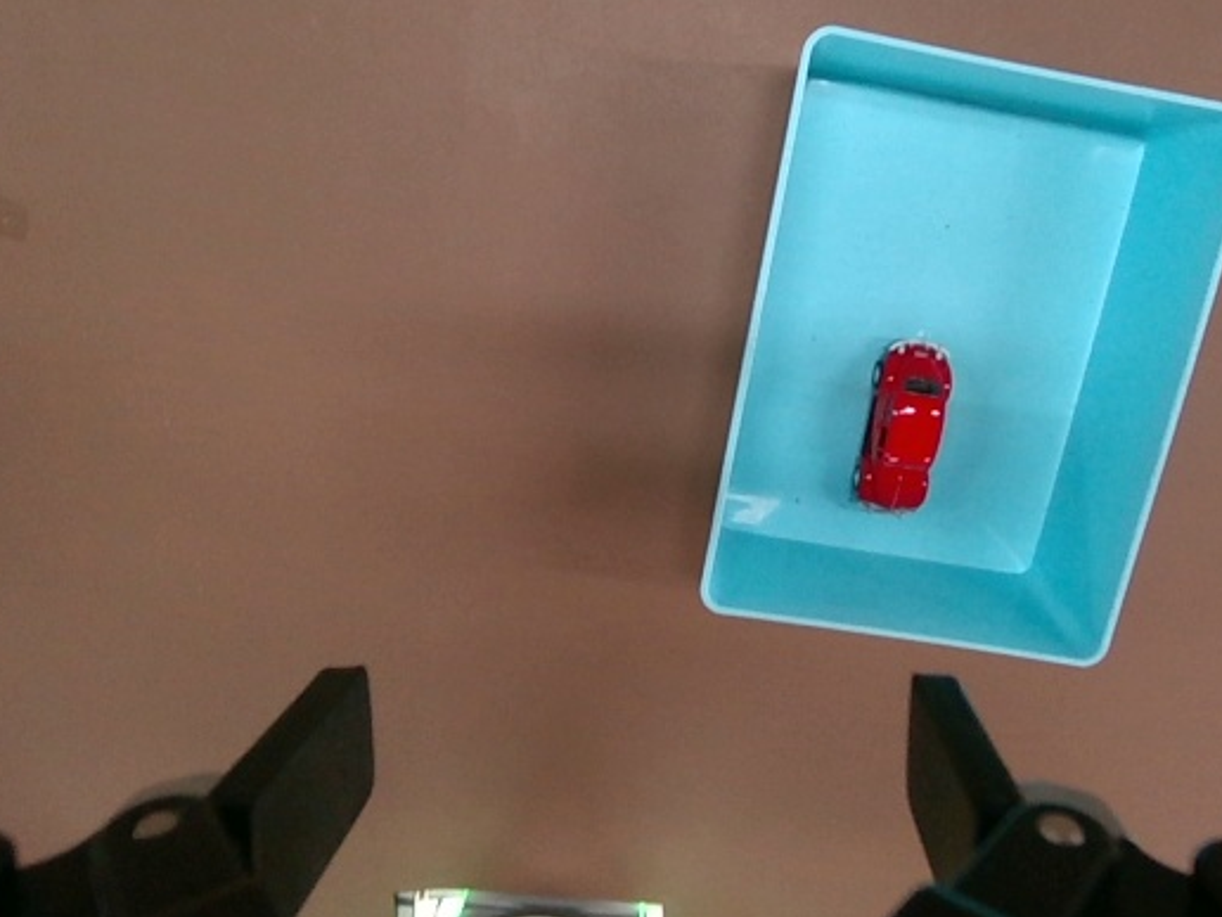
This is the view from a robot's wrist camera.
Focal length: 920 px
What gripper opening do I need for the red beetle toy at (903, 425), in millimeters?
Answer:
That'd be about 44 mm.
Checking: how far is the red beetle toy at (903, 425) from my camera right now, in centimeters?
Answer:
Depth: 55.8 cm.
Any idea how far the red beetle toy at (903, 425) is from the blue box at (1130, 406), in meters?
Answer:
The distance is about 0.133 m.
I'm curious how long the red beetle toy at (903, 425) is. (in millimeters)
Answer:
Looks like 107 mm.
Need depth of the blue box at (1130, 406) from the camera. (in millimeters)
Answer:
It's 539 mm away.
